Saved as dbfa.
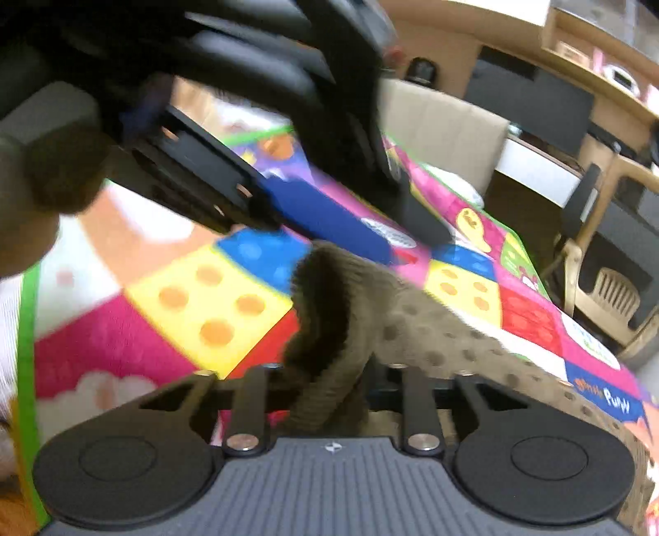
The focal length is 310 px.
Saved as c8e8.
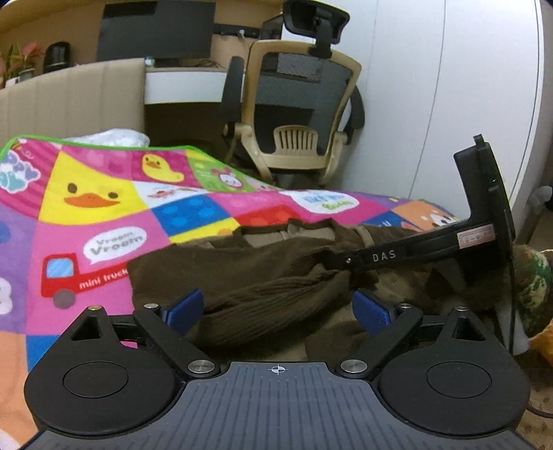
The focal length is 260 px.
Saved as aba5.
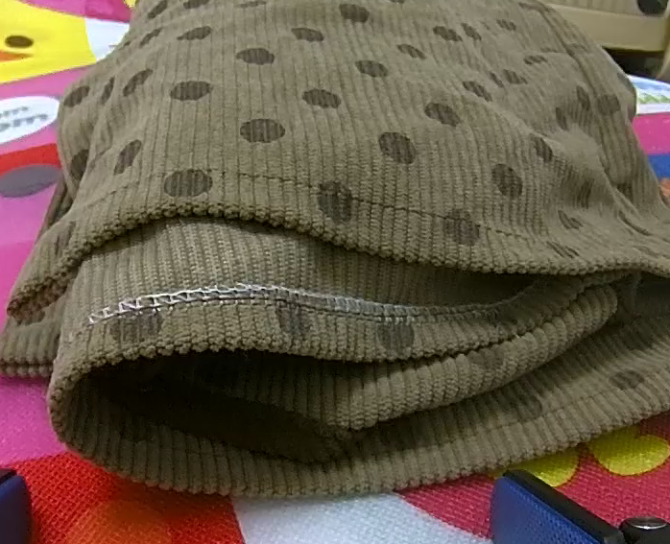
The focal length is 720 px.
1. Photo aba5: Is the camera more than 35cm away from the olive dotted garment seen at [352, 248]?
nope
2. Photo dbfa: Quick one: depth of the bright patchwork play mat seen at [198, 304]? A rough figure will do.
Around 20cm.
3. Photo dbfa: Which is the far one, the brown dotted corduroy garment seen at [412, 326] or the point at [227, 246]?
The point at [227, 246] is further.
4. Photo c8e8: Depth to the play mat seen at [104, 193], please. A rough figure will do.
The play mat seen at [104, 193] sits about 40cm away.
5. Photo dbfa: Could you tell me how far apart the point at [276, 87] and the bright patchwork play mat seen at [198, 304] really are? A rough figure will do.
I get 17cm.
